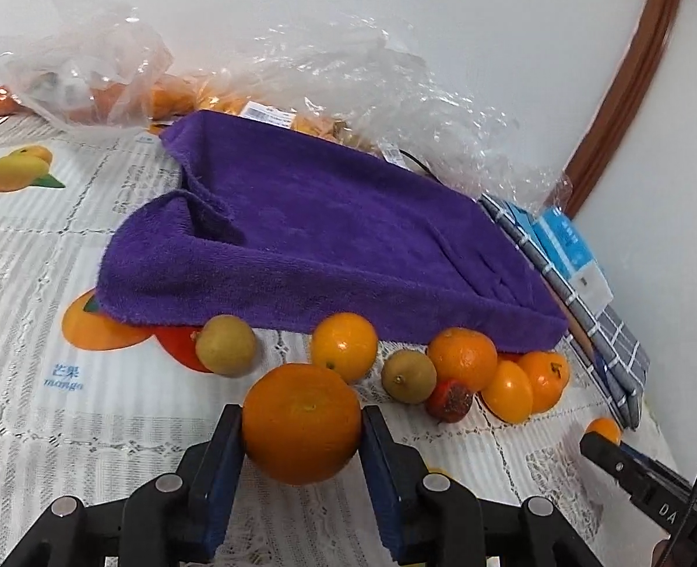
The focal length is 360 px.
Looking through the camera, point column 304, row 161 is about thirty-two centimetres away.
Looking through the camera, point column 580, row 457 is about twenty-one centimetres away.
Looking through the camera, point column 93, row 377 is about eleven centimetres away.
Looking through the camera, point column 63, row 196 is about seventeen centimetres away.
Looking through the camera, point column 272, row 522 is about ten centimetres away.
